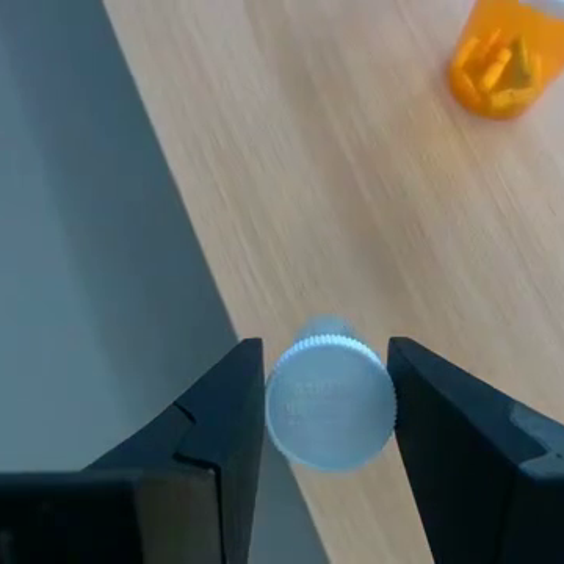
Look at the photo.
**How wide is the small bottle at (328, 398), so I know how far to open the claw in centimetres?**
2.7 cm

